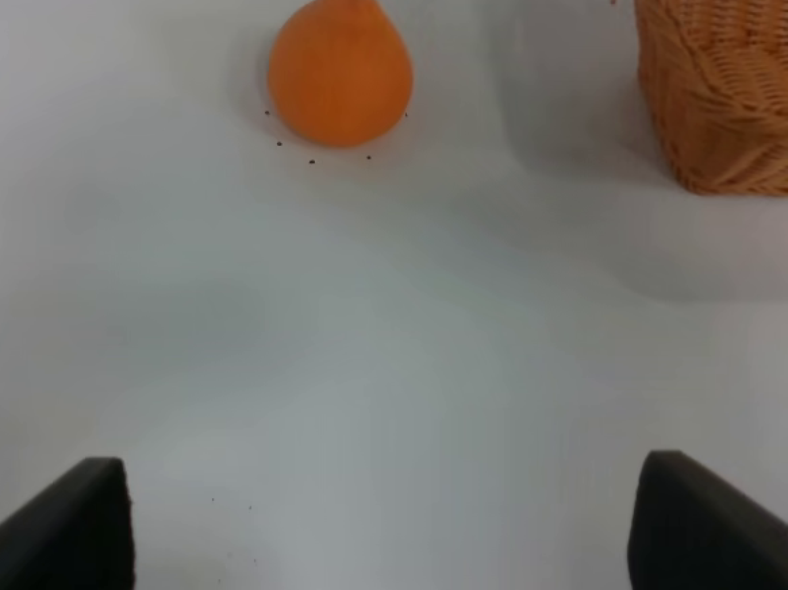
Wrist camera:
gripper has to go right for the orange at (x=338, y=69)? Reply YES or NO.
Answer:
NO.
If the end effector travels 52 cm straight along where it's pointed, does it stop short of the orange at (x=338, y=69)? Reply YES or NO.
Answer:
NO.
